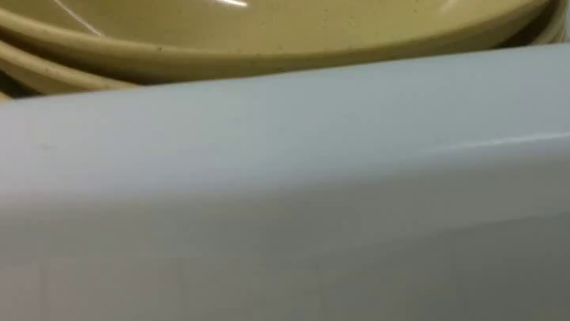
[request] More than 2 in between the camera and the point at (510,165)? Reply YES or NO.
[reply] YES.
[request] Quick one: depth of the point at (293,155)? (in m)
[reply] 0.122 m.
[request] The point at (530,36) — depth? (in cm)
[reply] 20.5 cm.
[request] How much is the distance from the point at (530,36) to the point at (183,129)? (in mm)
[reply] 122 mm.
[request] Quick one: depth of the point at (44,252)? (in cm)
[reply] 13.1 cm.
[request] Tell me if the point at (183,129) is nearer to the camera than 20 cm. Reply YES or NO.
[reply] YES.
